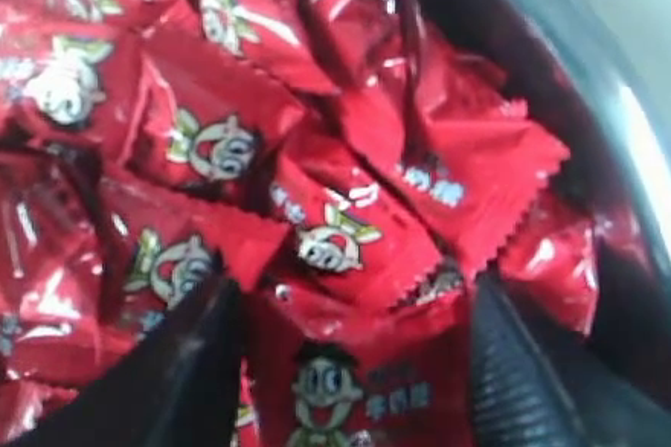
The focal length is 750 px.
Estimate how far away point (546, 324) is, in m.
0.099
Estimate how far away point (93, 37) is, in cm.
12.3
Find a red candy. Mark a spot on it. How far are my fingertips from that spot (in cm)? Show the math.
Where the fingertips would meet: at (357, 327), depth ≈ 12.0 cm
Red candy: at (548, 263), depth ≈ 12.2 cm
Ahead = object depth - fingertip depth = 12.2 - 12.0 = 0.2 cm
Right of the fingertips ≈ 3.1 cm
Down from the fingertips ≈ -1.0 cm
Straight-line distance = √(ahead² + right² + down²) = √(0.2² + 3.1² + (-1.0)²) = 3.3 cm
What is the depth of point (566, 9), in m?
0.105
